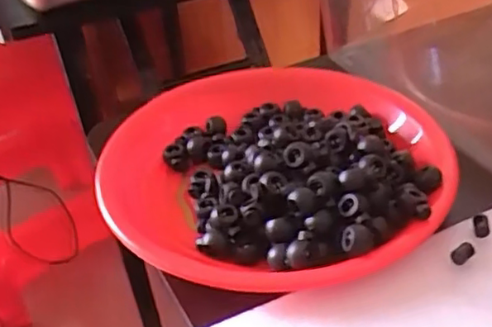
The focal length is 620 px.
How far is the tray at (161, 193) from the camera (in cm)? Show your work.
Edges: (94, 175), (460, 175)
Real size ≈ 24.2 cm
Size in the image = 460 - 94 = 366 px
Depth = focal length * real size / size in the image = 620 * 24.2 / 366 = 41.0 cm
